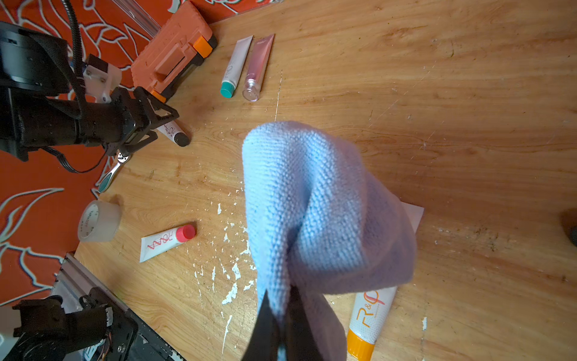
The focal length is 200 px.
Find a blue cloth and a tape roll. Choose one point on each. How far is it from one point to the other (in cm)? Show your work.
Blue cloth: at (317, 194), depth ≈ 8.1 cm
Tape roll: at (99, 223), depth ≈ 48.6 cm
Gap across the image ≈ 46.6 cm
Depth gap = 48.6 - 8.1 = 40.5 cm
Total distance = sqrt(gap across the image^2 + depth gap^2) = sqrt(46.6^2 + 40.5^2) = 61.7 cm
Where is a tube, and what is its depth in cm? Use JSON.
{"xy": [233, 72], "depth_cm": 45.4}
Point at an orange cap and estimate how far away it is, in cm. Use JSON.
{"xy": [359, 347], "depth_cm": 21.3}
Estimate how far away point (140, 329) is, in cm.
38.6
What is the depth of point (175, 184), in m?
0.46
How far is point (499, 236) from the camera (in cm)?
21.2
